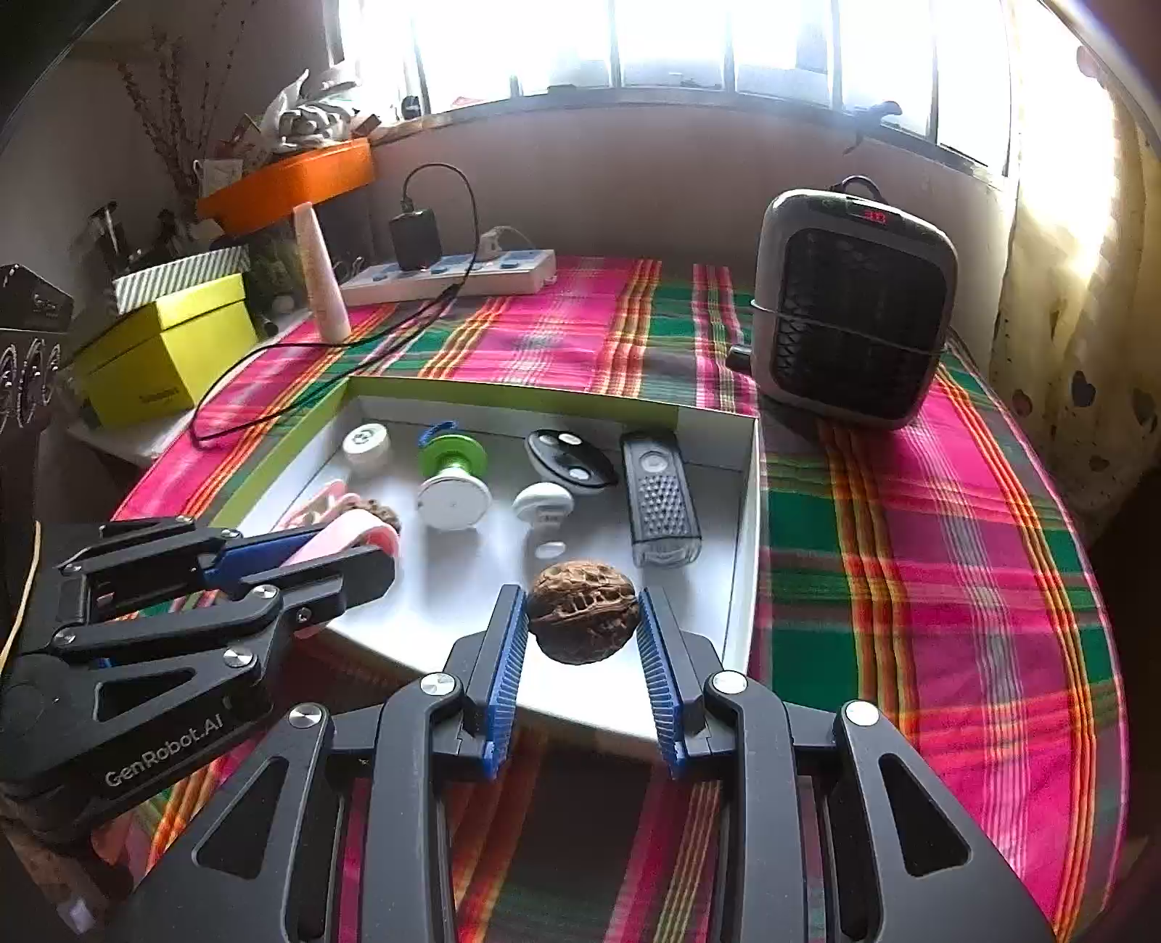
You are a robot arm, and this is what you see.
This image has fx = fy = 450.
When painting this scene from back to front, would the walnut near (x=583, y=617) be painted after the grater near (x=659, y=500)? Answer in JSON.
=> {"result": "yes"}
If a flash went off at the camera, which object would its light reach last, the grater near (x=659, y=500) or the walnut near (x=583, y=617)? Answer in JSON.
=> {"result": "the grater"}
